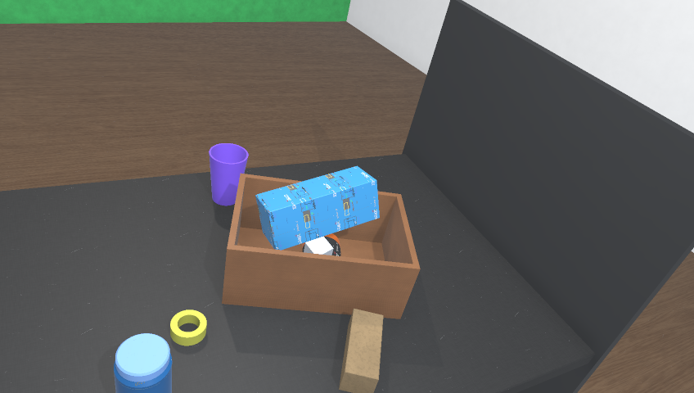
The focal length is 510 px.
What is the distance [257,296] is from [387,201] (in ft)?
0.99

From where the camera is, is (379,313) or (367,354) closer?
(367,354)

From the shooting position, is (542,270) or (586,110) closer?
(586,110)

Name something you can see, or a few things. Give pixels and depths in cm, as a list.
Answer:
- cup [226,172]: 96.4 cm
- box [317,207]: 80.5 cm

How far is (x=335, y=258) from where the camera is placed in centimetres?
78.6

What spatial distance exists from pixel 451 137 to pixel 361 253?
376mm

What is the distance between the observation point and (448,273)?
99.7 centimetres

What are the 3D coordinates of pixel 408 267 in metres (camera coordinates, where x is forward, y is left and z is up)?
(0.804, -0.097, -0.111)

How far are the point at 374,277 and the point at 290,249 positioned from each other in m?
0.21

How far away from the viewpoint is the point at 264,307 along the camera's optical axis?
2.737ft

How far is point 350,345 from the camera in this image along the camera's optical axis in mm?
754

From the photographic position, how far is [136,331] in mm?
750

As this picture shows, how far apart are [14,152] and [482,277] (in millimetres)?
1851

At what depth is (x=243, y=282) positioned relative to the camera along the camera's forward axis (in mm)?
797

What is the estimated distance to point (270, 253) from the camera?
2.510ft

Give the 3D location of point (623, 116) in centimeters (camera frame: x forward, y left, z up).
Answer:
(80.9, -43.8, 12.6)

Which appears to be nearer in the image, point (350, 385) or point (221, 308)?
point (350, 385)

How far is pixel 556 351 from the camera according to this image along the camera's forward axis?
889mm
